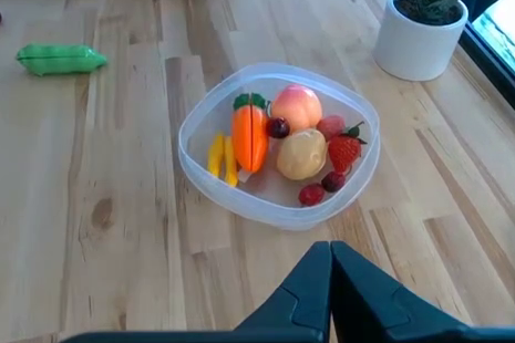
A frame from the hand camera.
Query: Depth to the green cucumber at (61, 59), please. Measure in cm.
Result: 41.6
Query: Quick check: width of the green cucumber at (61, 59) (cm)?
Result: 3.4
